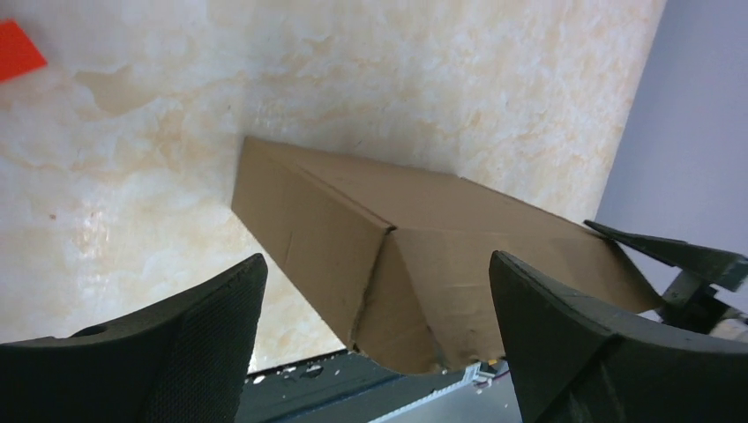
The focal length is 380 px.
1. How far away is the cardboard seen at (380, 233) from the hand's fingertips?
Looks like 18 mm.
